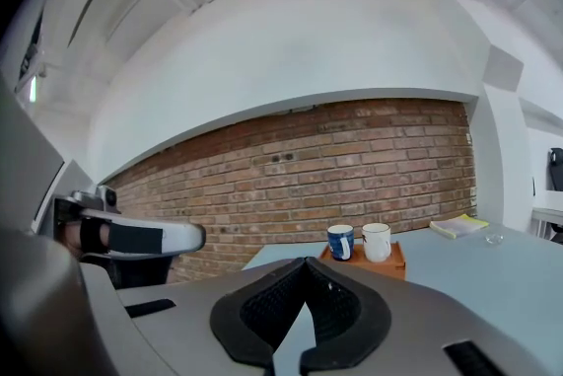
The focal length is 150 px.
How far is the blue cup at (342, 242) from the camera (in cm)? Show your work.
Real size ≈ 6.7 cm
Endpoints: (328, 242), (353, 242)
Size in the image = 353 - 328 = 25 px
Depth = focal length * real size / size in the image = 150 * 6.7 / 25 = 40.2 cm
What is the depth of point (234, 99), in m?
0.60
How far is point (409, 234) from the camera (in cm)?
59.2
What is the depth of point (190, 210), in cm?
83.5
